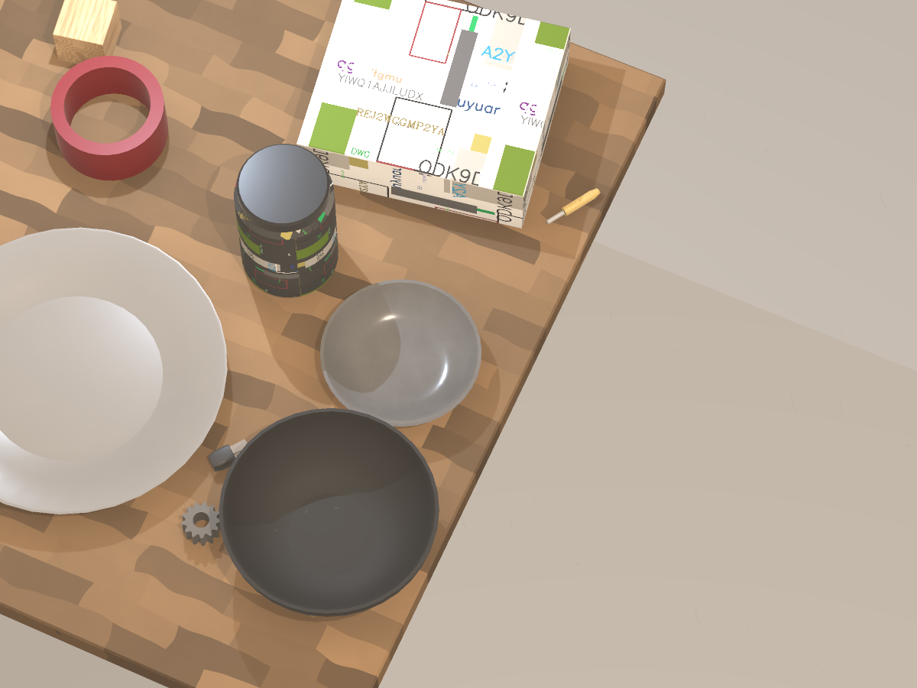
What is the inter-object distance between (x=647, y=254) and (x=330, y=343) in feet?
3.388

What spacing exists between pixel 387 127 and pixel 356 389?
0.761 ft

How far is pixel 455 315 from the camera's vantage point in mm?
2663

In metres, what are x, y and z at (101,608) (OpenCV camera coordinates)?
(-0.296, 0.219, 2.571)

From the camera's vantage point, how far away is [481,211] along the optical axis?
8.884 ft

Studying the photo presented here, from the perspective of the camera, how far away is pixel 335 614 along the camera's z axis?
2.514 meters

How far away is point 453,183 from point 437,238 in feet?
0.205

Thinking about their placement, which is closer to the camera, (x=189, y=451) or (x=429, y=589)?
(x=189, y=451)

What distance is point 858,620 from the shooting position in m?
3.437

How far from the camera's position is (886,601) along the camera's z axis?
3447 mm

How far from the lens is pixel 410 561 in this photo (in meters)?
2.561

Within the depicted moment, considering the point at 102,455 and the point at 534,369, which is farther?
the point at 534,369

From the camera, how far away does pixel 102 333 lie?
105.12 inches

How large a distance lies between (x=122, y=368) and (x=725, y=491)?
3.409 ft

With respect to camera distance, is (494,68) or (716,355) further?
(716,355)

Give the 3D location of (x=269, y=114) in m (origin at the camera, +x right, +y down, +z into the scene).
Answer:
(-0.169, -0.205, 2.764)

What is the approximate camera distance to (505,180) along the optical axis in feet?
8.750
